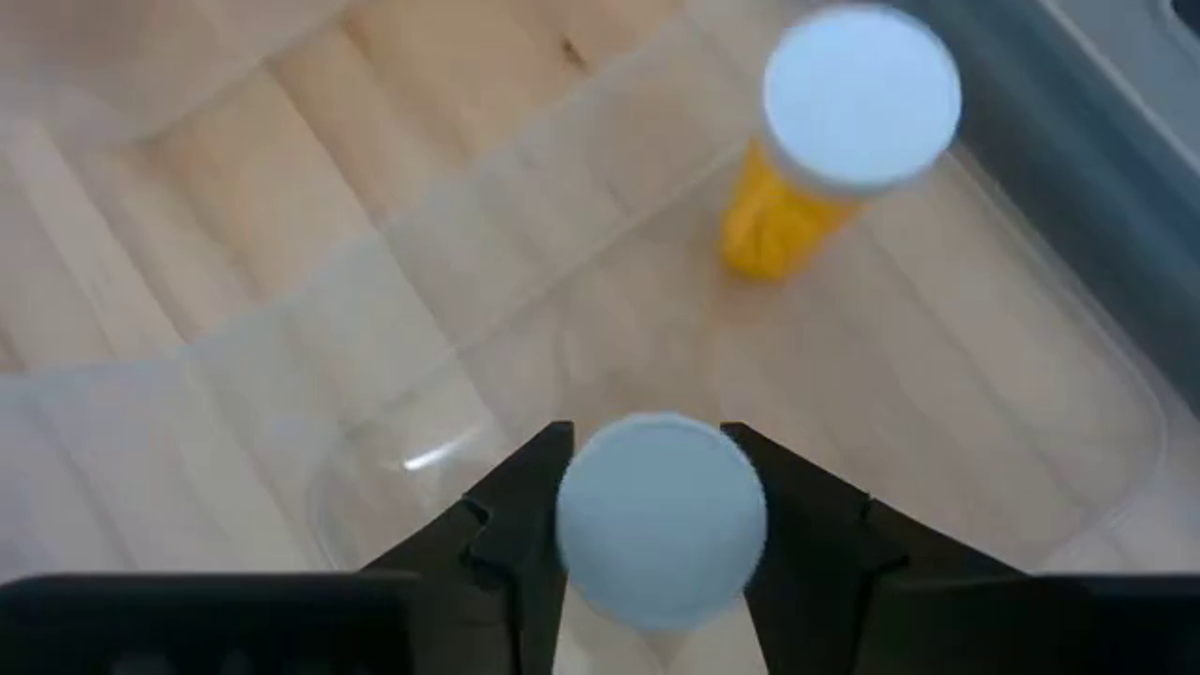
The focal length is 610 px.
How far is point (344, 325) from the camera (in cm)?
14.8
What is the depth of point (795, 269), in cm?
13.8
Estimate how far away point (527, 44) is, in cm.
15.4
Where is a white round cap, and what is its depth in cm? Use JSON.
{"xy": [660, 525], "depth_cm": 8.1}
